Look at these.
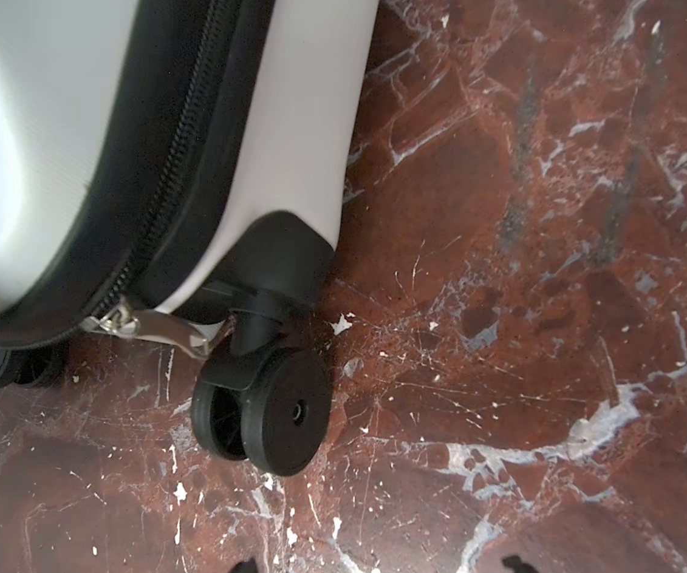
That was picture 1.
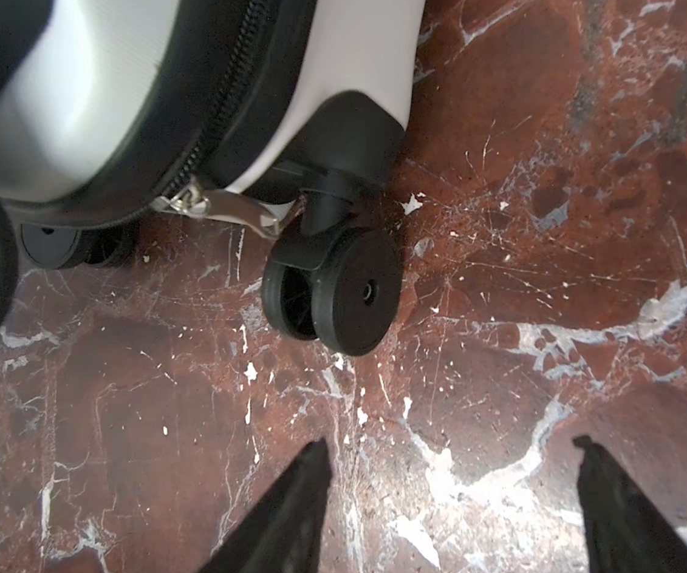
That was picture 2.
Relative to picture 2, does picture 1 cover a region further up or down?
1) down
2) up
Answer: 2)
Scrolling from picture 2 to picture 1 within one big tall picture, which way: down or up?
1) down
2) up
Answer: 2)
